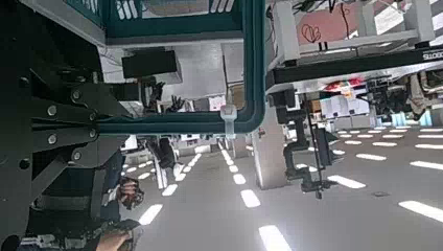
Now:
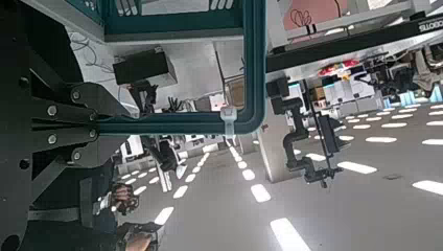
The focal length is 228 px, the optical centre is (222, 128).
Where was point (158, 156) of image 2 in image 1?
[157, 152]
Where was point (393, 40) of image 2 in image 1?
[398, 65]
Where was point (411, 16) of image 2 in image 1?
[416, 44]
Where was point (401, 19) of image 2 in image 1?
[407, 45]
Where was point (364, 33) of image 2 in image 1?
[371, 56]
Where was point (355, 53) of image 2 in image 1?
[361, 74]
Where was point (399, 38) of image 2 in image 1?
[403, 64]
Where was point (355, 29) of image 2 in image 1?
[363, 51]
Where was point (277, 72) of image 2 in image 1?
[286, 84]
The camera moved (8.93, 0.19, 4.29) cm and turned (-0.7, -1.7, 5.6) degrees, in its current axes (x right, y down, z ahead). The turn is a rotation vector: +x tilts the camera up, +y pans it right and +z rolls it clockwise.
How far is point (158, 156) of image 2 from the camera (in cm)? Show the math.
Same point in image 1: (157, 152)
Lens distortion: small
With the camera's turn undone = (157, 152) rotated by (0.7, 1.7, -5.6) degrees = (167, 155)
Disparity in x = 167 - 158 = 9 px, too small to triangulate
Depth ≈ 242.1 cm
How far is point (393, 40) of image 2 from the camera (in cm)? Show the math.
Same point in image 1: (398, 65)
Lens distortion: small
With the camera's turn undone = (398, 65) rotated by (0.7, 1.7, -5.6) degrees = (402, 43)
Disparity in x = 402 - 393 = 9 px, too small to triangulate
Depth ≈ 133.4 cm
